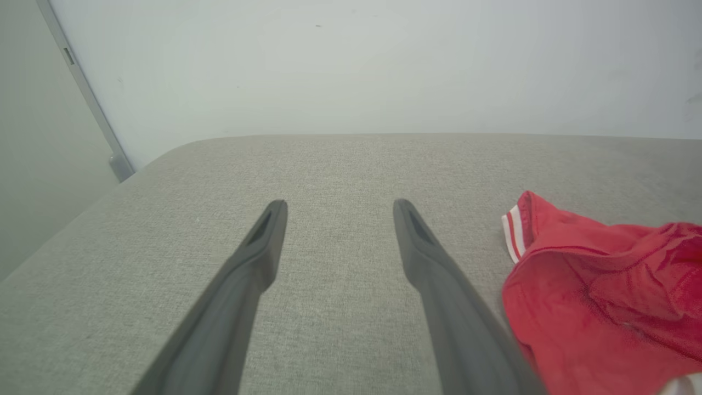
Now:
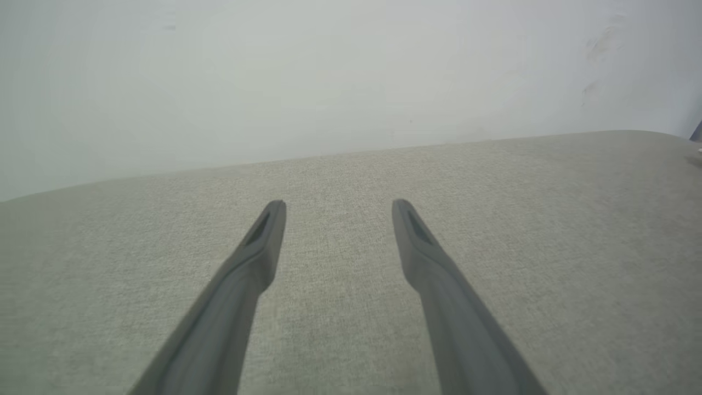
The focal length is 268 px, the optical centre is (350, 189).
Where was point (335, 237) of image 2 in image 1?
[443, 178]
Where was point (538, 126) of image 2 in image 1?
[632, 128]
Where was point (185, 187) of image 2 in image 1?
[329, 141]
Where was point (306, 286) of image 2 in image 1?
[426, 199]
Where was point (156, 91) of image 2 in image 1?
[298, 72]
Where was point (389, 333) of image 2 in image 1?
[481, 227]
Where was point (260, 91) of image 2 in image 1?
[374, 77]
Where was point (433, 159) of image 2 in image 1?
[519, 140]
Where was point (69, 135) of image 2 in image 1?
[232, 100]
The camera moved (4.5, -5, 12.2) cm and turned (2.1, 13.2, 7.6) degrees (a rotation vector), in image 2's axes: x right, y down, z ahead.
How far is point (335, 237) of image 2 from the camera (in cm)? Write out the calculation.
In image 1: (443, 178)
Lens distortion: small
Corrected for the turn = (443, 178) rotated by (-2.1, -13.2, -7.6) degrees = (376, 181)
Parallax in y = 181 − 237 = -56 px
Pixels from centre = 181 − 189 = -8 px
Depth = (focal length × move down − pixels from centre × move ahead) ÷ parallax = (268 × (-5) − (-8) × 12.2) ÷ (-56) = (-1340 − (-97.6)) ÷ (-56) = -1242.4 ÷ (-56) = 22.2 cm
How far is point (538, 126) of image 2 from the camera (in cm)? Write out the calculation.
In image 1: (632, 128)
Lens distortion: too large to triangulate
Depth ≈ 62.8 cm
